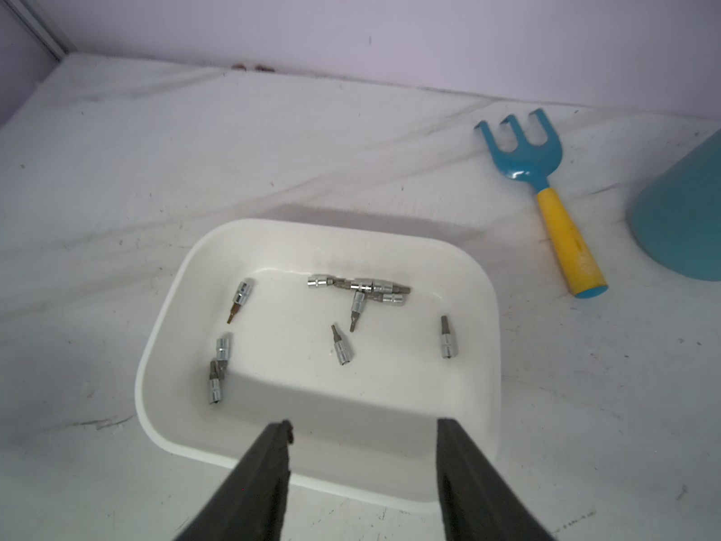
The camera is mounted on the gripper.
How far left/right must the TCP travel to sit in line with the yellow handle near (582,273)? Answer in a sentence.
For the fingers to line up with the yellow handle near (582,273), the hand should shift 7.4in to the right.
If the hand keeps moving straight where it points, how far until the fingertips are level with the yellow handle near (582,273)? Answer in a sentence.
Along where the gripper points, the separation between its tips and the yellow handle near (582,273) is 6.6in.
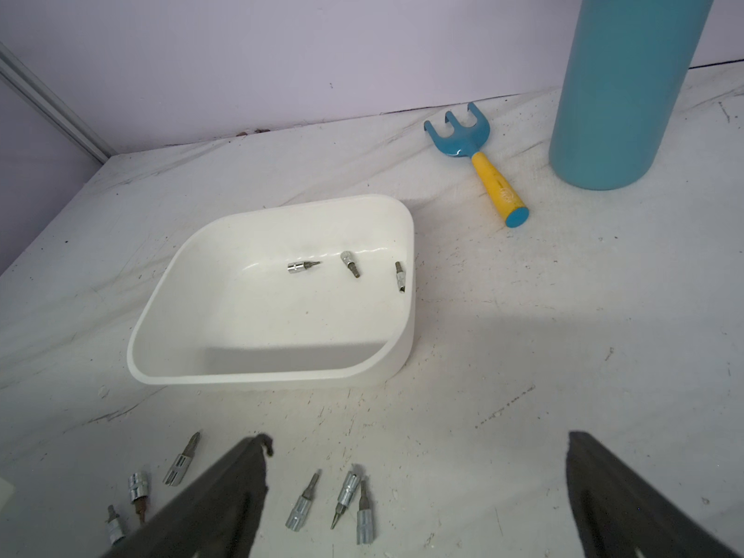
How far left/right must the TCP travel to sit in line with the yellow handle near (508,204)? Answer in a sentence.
For the fingers to line up with the yellow handle near (508,204), the hand should shift 3.7in to the right.
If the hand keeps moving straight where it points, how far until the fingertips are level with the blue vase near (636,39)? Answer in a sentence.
Along where the gripper points, the separation between its tips and the blue vase near (636,39) is 8.1in.
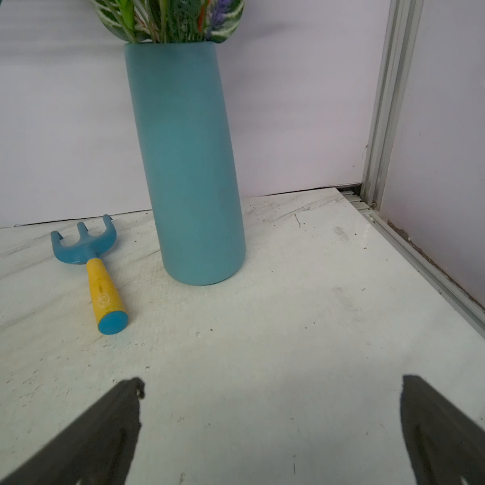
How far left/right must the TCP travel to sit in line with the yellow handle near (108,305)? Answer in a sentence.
For the fingers to line up with the yellow handle near (108,305), the hand should shift 5.9in to the left.
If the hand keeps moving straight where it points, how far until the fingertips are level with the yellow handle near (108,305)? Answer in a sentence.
Along where the gripper points, the separation between its tips and the yellow handle near (108,305) is 5.4in.
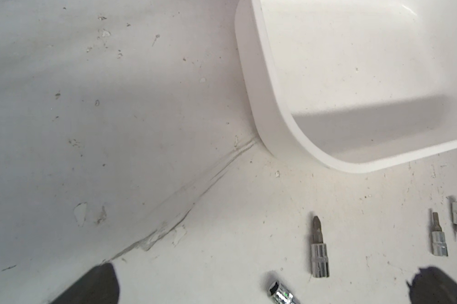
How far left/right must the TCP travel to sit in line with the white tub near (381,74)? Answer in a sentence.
For the fingers to line up with the white tub near (381,74), the hand should shift 4.2in to the right.
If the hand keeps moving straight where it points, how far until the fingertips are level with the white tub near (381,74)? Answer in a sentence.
Along where the gripper points, the separation between its tips and the white tub near (381,74) is 8.4in.
